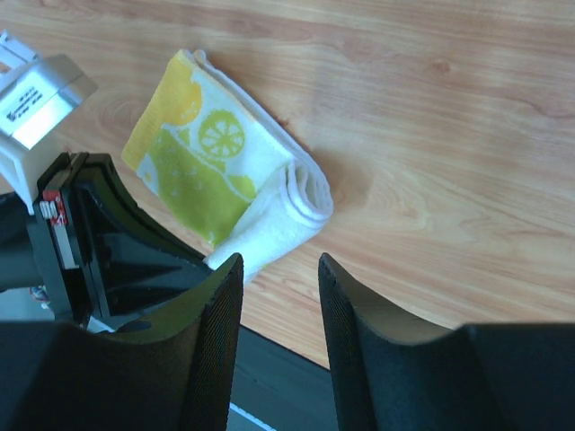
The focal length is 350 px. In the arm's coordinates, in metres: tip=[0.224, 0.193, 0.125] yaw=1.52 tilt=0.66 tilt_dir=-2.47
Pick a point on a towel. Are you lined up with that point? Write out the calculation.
Towel: pixel (234, 179)
Where the gripper would land if lowered straight down: (355, 189)
Offset right in the image ≈ -0.089 m
Offset up in the image ≈ 0.000 m
Image right, in the arm's axes = (cos(yaw), sin(yaw)) = (cos(1.52), sin(1.52)) = (0.051, 0.999)
Image up, in the arm's axes = (-sin(yaw), cos(yaw)) = (-0.999, 0.051)
Move = offset right × image right + offset up × image up = -0.089 × (0.051, 0.999) + 0.000 × (-0.999, 0.051) = (-0.005, -0.089) m
Goal = tip + move = (0.224, 0.193) + (-0.005, -0.089) = (0.219, 0.104) m
Length of the move = √((-0.005)² + (-0.089)²) = 0.089 m
Lined up (within 0.02 m)? 0.089 ≥ 0.02, so no
